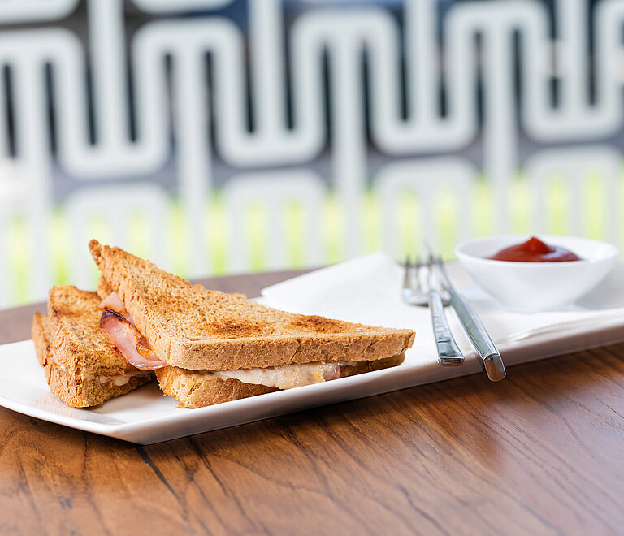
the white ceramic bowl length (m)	0.083
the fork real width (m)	0.020
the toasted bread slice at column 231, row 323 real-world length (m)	0.154
